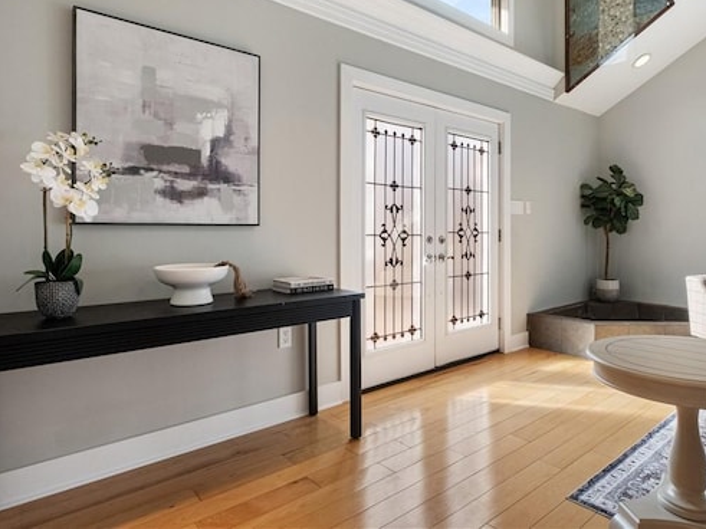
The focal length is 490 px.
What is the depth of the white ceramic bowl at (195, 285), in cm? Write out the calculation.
Edges: (153, 271), (229, 268)
True size ~ 34.1 cm
Size in the image = sqrt((229 - 153)**2 + (271 - 268)**2) = 76 px
Distance = focal length * true size / size in the image = 490 * 34.1 / 76 = 219.9 cm
